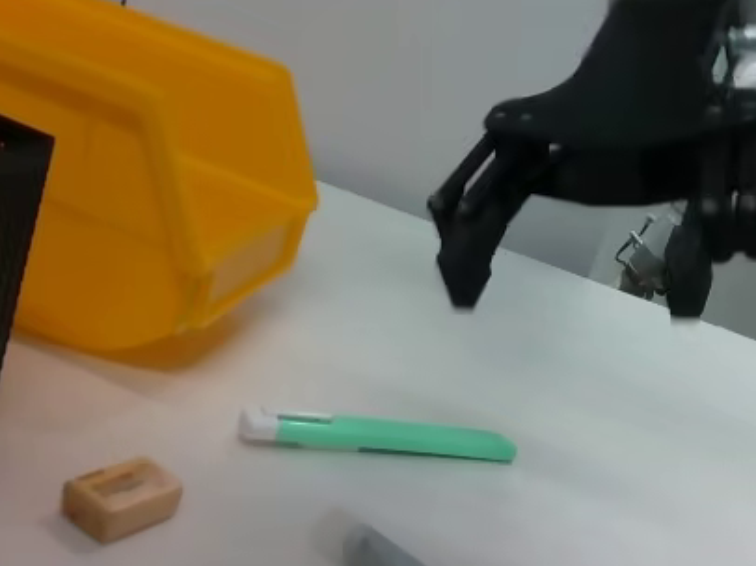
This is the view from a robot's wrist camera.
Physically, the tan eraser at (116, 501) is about 0.036 m in length.
